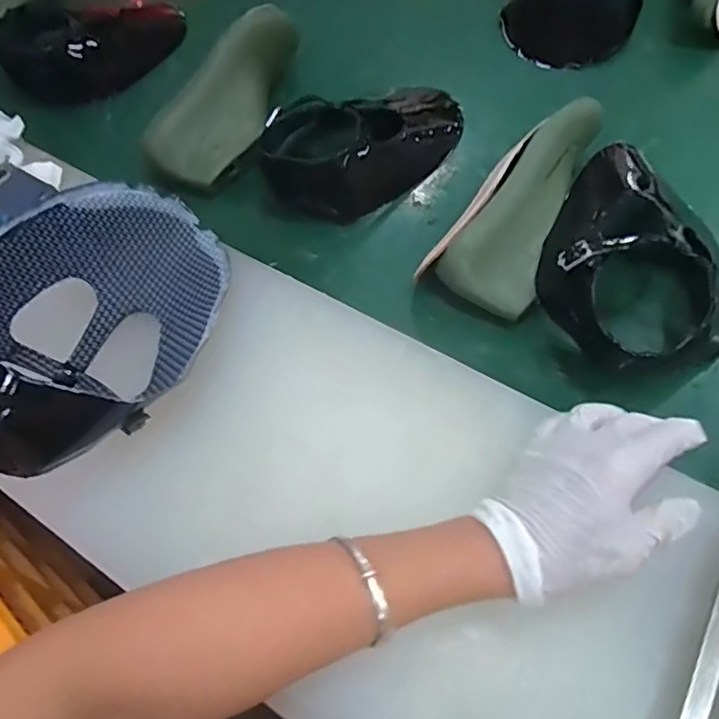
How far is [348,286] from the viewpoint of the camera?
53.9 cm

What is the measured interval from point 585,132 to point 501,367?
0.232 meters

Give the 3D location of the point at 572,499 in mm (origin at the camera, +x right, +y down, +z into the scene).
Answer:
(109, 71, 310)

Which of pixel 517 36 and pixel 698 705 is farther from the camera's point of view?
pixel 517 36

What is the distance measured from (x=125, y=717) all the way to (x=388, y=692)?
0.137 metres

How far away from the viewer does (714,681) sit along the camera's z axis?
306 millimetres

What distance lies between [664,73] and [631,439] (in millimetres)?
529

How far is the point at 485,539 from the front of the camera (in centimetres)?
30.5

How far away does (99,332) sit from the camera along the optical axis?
44.7 centimetres

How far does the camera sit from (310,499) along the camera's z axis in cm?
45.7

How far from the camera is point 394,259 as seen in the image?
1.814 ft

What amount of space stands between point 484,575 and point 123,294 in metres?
0.339

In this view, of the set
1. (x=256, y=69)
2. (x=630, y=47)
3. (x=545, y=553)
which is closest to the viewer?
(x=545, y=553)

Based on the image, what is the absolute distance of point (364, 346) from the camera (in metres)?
0.448

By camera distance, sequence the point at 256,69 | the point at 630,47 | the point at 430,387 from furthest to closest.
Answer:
the point at 630,47 → the point at 256,69 → the point at 430,387

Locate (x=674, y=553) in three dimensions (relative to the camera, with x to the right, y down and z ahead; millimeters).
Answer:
(178, 109, 342)

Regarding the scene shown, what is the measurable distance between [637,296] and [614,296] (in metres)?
0.025

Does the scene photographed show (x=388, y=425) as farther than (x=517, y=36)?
No

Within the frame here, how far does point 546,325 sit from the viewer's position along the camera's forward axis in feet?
1.634

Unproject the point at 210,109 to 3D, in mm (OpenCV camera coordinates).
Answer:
(-144, -243, 582)

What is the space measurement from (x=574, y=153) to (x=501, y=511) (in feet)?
1.194

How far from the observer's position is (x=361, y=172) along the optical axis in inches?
21.60
